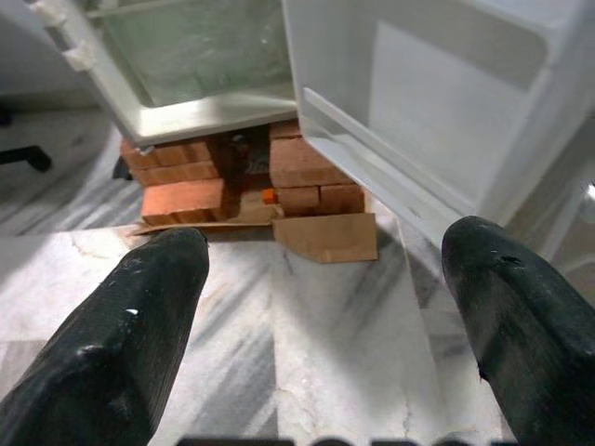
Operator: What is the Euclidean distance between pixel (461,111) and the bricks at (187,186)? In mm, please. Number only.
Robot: 690
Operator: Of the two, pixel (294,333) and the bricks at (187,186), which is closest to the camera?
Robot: pixel (294,333)
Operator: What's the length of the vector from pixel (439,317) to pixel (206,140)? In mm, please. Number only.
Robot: 631
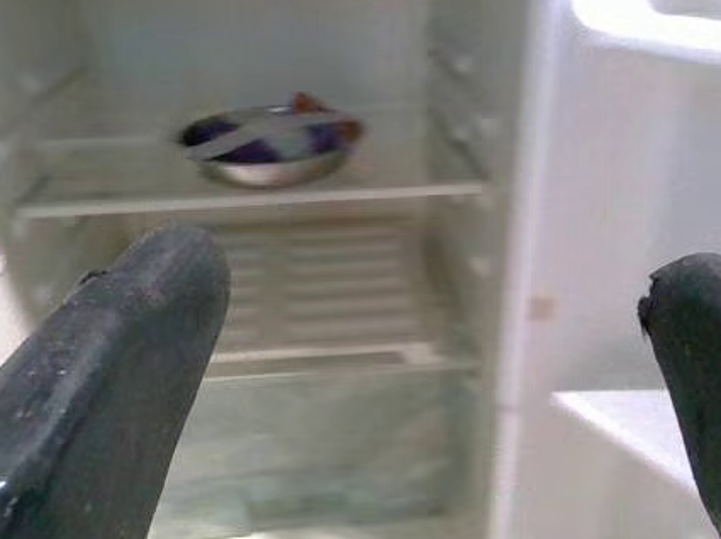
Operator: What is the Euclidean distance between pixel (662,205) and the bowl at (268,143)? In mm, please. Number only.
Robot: 314
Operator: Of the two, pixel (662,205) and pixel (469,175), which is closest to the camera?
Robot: pixel (662,205)
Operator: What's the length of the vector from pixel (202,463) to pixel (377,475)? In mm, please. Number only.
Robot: 179
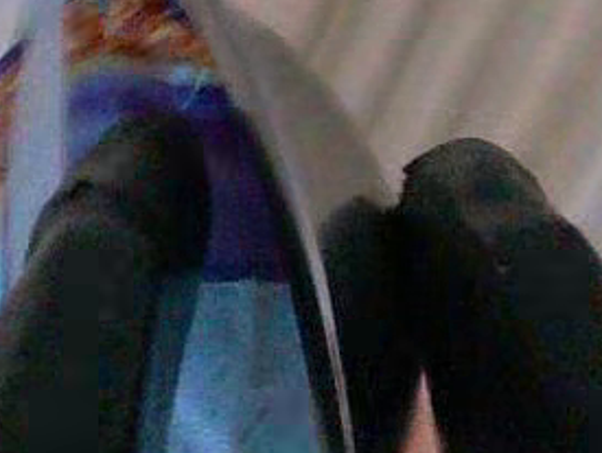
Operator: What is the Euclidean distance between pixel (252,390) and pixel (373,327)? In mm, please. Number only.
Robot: 17
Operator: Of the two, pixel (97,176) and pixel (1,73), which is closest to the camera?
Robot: pixel (97,176)
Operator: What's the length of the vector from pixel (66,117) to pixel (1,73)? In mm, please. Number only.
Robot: 61
